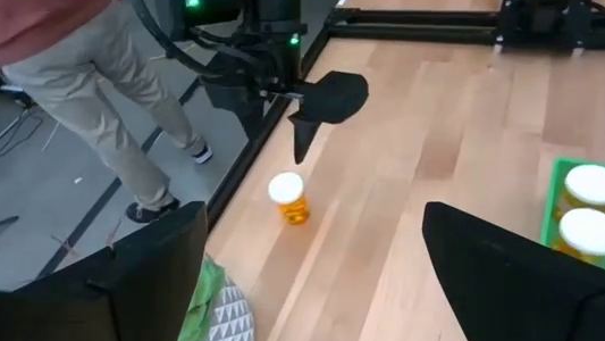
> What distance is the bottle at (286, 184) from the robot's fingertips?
It measures 36.3cm.
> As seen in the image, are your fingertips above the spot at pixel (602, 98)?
No.
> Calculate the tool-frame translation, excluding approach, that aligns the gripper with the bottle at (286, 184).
It's 0.8cm right and 14.0cm down in the gripper's frame.
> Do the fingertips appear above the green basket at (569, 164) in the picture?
No.
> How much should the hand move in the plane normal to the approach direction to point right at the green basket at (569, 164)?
Move the gripper 32.7cm right and 9.4cm down.
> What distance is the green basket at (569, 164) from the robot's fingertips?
It measures 44.7cm.
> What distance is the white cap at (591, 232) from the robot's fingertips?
It measures 37.2cm.
